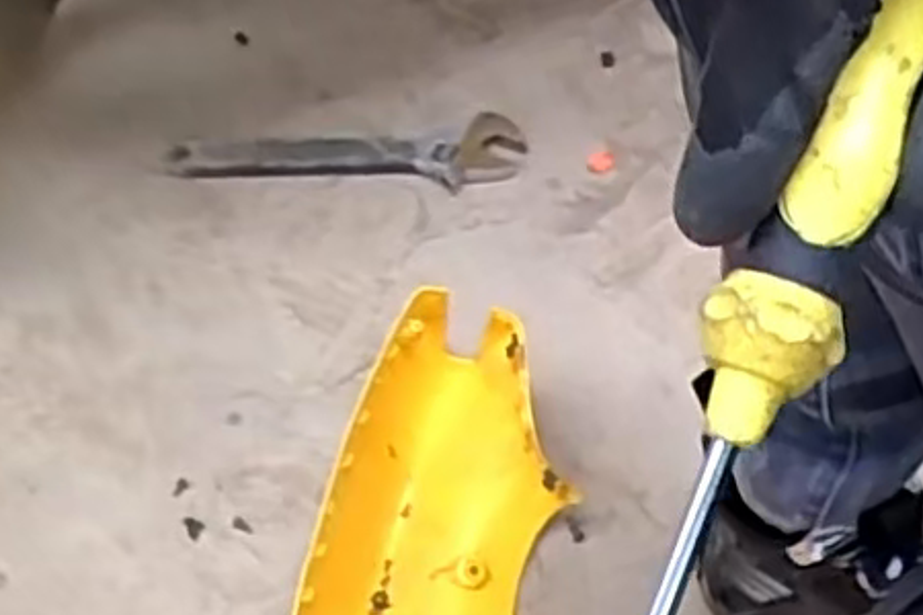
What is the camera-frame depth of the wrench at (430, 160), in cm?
103.2
